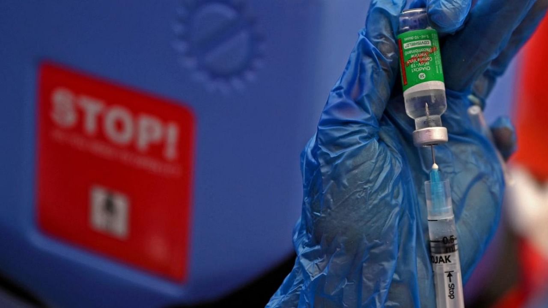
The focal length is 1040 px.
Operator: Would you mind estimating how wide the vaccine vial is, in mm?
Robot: 16 mm
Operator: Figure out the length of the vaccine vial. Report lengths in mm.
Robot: 54 mm
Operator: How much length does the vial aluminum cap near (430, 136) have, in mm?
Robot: 14 mm
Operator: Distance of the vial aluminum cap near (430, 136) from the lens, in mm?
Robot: 411 mm
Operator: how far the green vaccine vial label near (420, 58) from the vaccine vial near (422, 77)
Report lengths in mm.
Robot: 7 mm
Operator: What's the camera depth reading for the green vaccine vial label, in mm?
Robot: 412 mm
